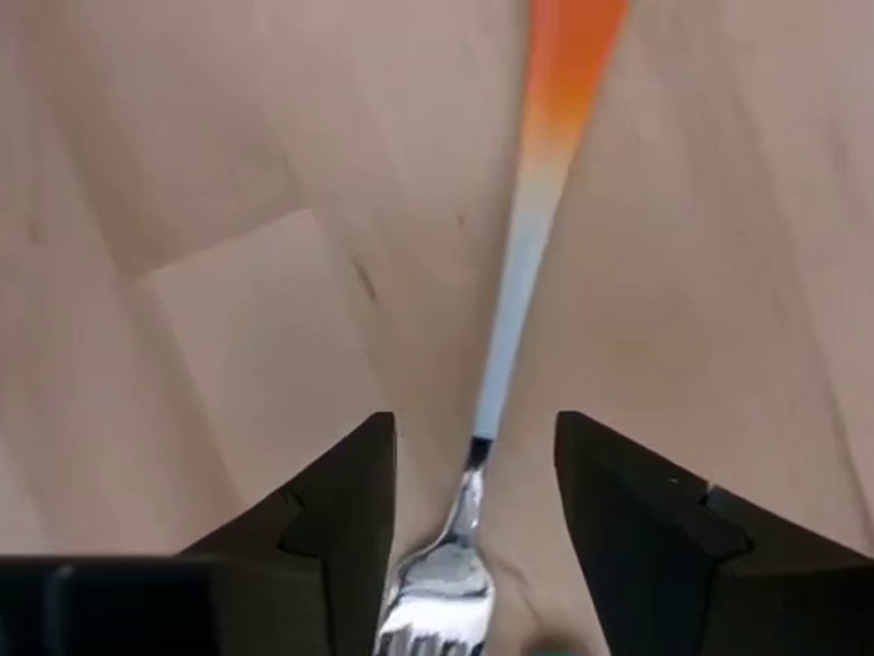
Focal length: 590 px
What about the orange-handled fork at column 528, row 256, within 3 inches of the jaw tips? (yes/no)
yes

